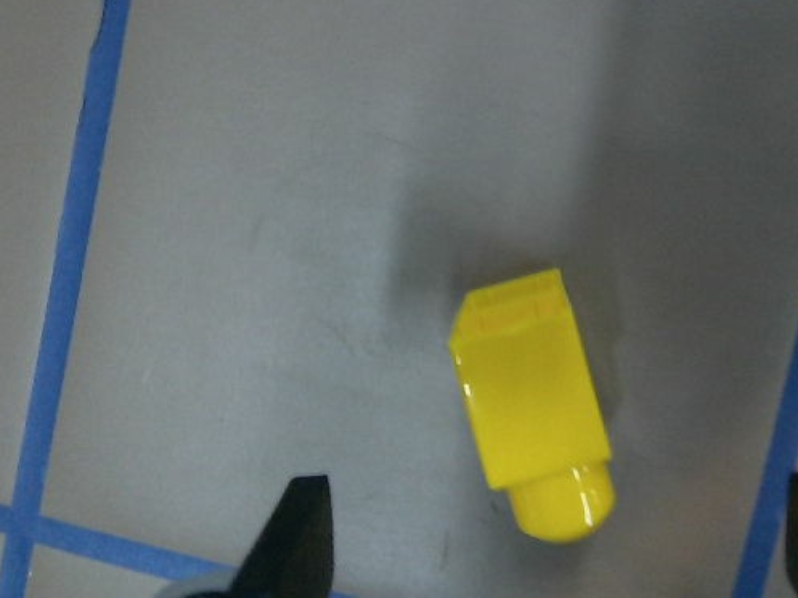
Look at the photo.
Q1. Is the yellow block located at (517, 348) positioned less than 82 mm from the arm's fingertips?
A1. yes

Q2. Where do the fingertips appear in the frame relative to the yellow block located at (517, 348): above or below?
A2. below

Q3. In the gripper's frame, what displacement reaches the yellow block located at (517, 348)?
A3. 10 mm left; 22 mm up; 25 mm forward

